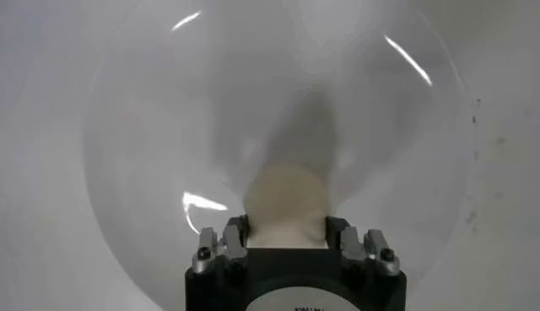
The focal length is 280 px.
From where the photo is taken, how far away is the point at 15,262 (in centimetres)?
24.7

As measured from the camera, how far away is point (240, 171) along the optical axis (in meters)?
0.242

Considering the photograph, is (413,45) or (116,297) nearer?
(413,45)

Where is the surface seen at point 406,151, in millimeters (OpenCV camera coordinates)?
(116, -4, 240)

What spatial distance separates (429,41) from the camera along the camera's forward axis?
22.1 centimetres

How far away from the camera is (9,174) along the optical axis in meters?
0.243

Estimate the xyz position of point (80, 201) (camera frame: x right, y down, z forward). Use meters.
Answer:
(-0.173, 0.040, 0.245)

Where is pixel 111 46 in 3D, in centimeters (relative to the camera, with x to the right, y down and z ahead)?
(-12.5, -8.5, 21.3)

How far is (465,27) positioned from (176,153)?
275 millimetres

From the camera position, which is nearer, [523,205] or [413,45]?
[413,45]

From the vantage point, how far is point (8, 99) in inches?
9.48

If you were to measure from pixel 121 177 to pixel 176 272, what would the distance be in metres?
0.093

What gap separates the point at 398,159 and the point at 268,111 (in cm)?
12.1

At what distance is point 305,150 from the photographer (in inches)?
9.57

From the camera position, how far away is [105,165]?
226 mm

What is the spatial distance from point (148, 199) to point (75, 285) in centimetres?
10.8

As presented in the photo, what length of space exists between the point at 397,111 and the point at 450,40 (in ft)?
0.264

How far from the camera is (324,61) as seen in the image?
0.236 meters

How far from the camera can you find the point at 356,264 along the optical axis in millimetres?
143

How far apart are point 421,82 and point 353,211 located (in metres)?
0.124
